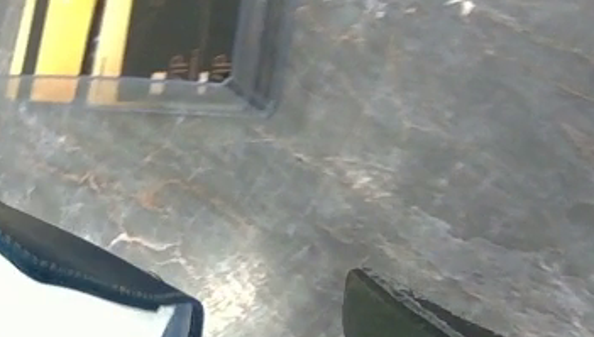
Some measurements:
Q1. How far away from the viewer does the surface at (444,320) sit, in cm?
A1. Around 11.8cm.

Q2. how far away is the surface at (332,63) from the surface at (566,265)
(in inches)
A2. The distance is about 6.0in.

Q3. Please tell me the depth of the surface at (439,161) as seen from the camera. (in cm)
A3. The depth is 38.3cm.

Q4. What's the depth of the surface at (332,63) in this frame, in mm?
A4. Depth: 411mm.

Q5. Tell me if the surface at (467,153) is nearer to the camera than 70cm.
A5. Yes.

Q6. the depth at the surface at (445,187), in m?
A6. Somewhere near 0.379m.

